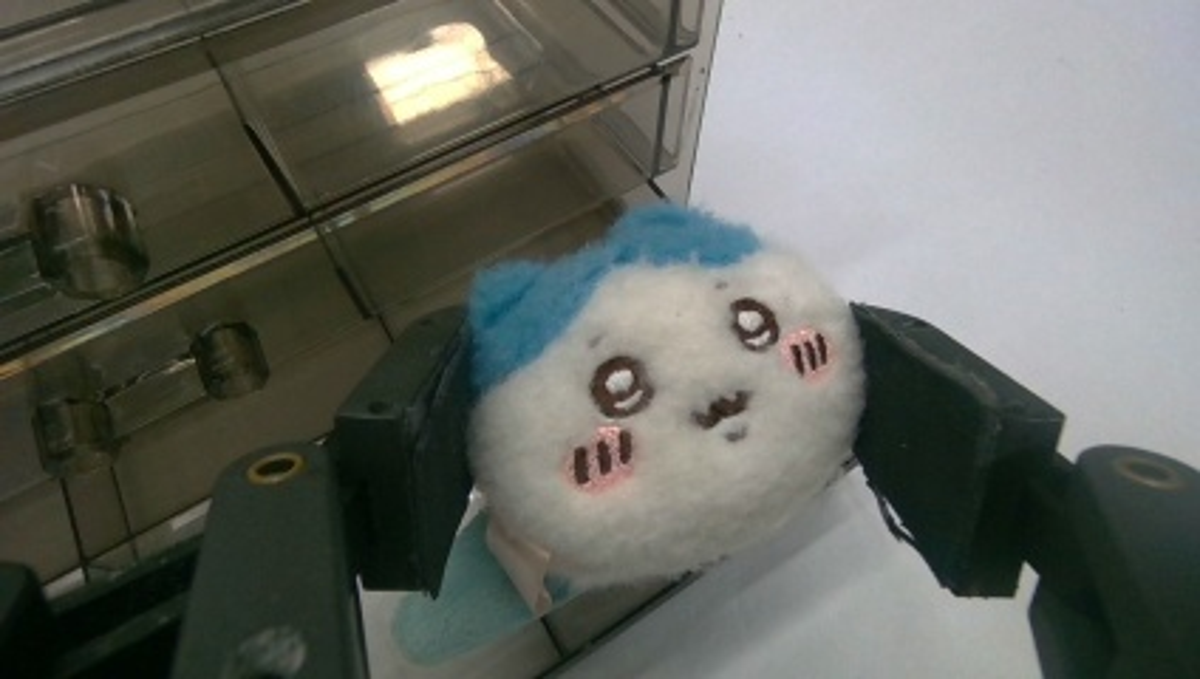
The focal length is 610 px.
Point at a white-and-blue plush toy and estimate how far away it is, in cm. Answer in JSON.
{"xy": [669, 357], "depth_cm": 7.8}
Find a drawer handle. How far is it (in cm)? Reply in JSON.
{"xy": [89, 247], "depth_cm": 7.5}
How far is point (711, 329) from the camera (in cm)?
7.9
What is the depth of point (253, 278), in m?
0.103
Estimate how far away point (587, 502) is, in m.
0.078
